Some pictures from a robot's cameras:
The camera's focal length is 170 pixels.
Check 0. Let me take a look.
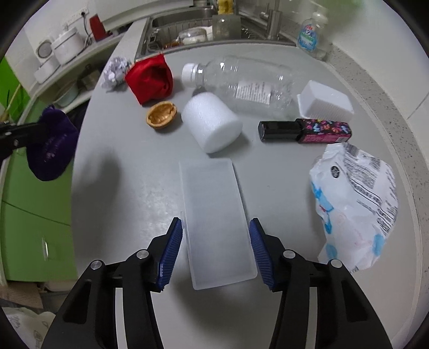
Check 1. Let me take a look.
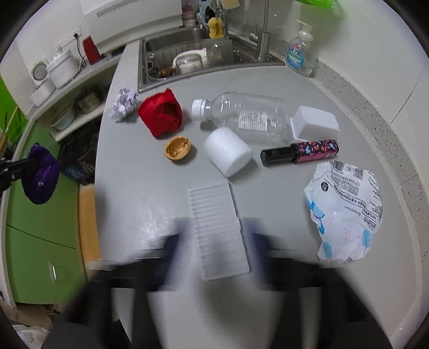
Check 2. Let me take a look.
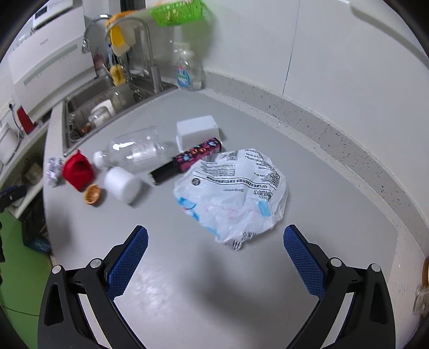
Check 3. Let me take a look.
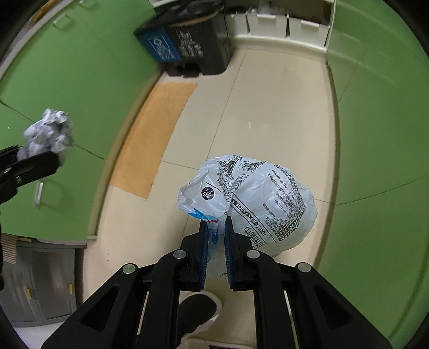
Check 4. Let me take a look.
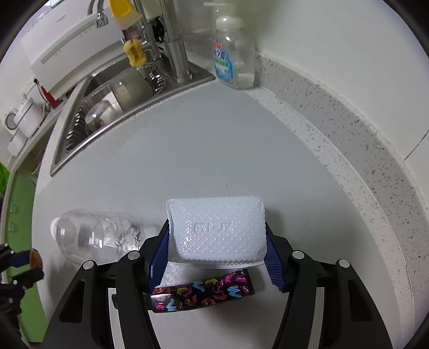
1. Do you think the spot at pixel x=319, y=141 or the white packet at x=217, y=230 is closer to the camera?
the white packet at x=217, y=230
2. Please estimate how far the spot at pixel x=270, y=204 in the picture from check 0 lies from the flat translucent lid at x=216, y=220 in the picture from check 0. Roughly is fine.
51 mm
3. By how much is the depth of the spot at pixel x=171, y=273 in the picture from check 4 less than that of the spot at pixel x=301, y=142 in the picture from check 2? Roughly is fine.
179 mm
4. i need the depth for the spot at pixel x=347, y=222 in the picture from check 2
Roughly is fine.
205 mm
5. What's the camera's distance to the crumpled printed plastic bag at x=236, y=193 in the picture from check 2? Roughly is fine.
190 mm
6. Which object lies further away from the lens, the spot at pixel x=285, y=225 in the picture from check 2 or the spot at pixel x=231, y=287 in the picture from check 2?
the spot at pixel x=285, y=225 in the picture from check 2
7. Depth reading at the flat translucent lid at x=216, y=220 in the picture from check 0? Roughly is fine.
140 mm
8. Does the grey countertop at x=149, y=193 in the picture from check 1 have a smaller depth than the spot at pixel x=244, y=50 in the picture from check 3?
yes
